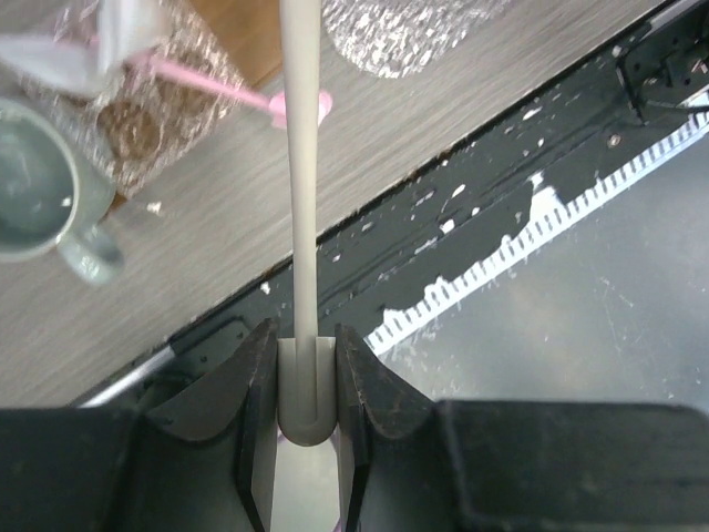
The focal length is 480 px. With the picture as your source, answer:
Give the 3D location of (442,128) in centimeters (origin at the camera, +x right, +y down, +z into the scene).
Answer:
(7.6, -12.2, 43.0)

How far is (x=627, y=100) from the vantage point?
466 millimetres

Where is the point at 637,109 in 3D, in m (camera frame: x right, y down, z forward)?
(0.261, -0.146, 0.465)

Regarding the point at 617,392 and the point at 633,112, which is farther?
the point at 617,392

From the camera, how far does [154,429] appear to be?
35mm

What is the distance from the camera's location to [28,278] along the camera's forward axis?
37.5 cm

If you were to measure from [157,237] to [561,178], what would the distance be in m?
0.374

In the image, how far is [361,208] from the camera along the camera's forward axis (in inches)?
17.29

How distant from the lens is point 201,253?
40.7cm

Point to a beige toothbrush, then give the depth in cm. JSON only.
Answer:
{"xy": [299, 166], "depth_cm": 13.2}

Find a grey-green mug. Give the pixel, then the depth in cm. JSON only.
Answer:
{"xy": [10, 177], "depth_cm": 32.1}

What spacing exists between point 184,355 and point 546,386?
0.384m

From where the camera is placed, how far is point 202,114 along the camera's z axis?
0.281 metres

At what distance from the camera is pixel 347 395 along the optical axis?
0.278 feet

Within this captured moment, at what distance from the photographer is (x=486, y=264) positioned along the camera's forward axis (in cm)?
47.9

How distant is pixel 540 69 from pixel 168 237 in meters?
0.358

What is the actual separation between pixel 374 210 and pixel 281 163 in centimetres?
9.4

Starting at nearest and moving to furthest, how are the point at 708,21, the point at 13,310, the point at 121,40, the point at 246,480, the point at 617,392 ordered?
the point at 246,480 < the point at 121,40 < the point at 13,310 < the point at 708,21 < the point at 617,392

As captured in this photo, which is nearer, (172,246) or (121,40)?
(121,40)
